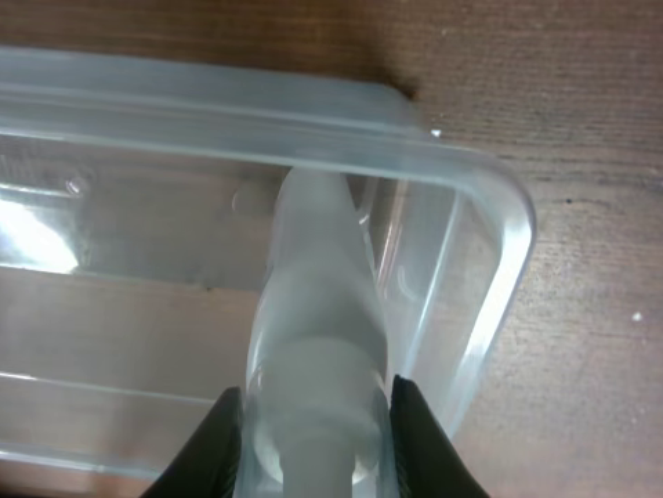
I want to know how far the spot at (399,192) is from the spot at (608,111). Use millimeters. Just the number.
85
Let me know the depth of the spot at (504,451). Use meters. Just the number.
0.31
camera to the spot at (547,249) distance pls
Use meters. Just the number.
0.22
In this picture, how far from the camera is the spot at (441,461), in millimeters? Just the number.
65
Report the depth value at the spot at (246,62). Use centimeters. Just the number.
17
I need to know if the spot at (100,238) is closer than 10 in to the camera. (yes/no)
yes
